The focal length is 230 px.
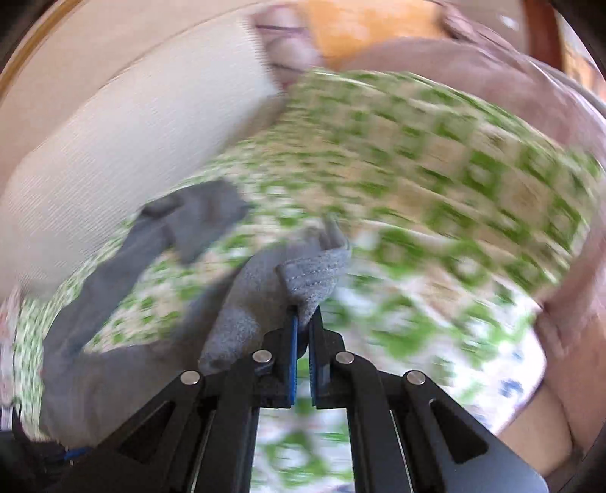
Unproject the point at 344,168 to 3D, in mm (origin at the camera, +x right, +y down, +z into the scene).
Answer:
(56, -108, 289)

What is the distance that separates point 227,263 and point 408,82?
1.094ft

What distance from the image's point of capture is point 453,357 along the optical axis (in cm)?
12.7

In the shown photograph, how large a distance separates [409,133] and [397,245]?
144 millimetres

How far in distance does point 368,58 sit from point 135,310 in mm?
605

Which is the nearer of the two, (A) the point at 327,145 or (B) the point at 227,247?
(B) the point at 227,247

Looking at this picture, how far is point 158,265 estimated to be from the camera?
307mm

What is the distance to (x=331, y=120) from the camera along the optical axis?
1.111ft

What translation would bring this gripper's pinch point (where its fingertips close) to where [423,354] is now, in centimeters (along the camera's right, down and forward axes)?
(8.5, 3.6, 0.8)

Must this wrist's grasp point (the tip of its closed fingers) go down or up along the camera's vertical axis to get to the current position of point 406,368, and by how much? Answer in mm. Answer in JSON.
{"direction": "down", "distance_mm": 45}

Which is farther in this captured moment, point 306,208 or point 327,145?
point 327,145

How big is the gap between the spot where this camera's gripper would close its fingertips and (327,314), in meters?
0.055

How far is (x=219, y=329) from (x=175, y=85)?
54.3cm

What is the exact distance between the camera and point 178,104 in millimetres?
407

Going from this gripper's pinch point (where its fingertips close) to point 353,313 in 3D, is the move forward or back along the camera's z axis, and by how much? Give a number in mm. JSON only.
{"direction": "forward", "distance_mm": 44}

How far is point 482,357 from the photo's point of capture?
0.386 feet

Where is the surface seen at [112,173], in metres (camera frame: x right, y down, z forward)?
(-0.469, -0.192, 0.414)

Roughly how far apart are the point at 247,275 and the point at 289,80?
50.3cm

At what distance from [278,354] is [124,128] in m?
0.601

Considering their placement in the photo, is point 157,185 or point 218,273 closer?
point 218,273

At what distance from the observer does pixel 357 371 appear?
0.231 ft

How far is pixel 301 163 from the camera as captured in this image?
13.15 inches

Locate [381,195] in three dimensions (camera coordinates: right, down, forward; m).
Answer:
(0.087, -0.060, 0.240)

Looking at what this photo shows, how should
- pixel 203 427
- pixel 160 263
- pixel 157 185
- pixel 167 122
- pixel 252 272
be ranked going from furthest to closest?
1. pixel 157 185
2. pixel 167 122
3. pixel 160 263
4. pixel 252 272
5. pixel 203 427

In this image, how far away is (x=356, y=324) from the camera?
16.7 cm

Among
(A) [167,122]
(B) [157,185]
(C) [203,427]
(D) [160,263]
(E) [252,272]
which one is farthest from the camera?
(B) [157,185]

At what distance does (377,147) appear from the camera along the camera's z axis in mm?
268
